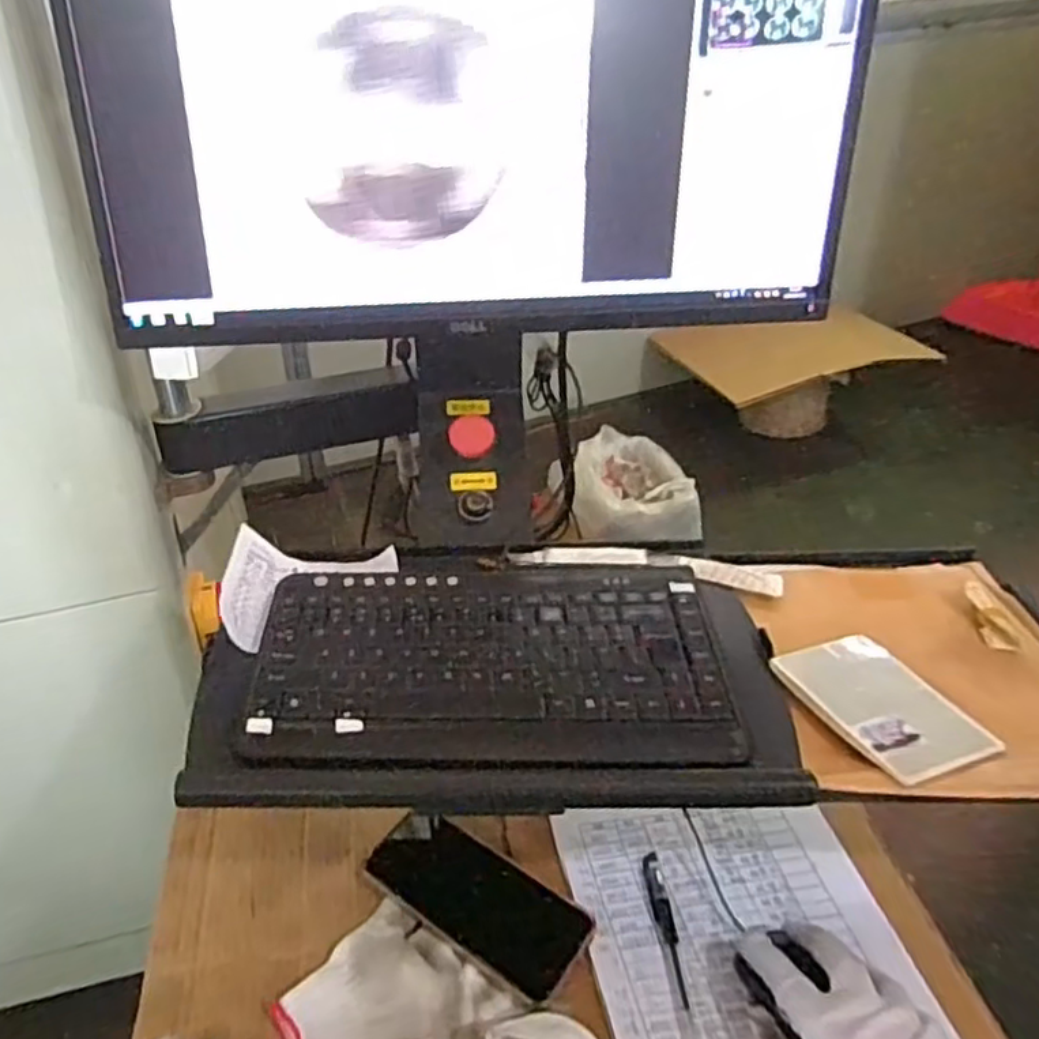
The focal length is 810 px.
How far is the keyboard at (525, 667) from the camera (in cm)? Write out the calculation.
Edge pixels: (250, 680), (730, 680)
True size ≈ 33.6 cm
Size in the image = 730 - 250 = 480 px
Depth = focal length * true size / size in the image = 810 * 33.6 / 480 = 56.7 cm
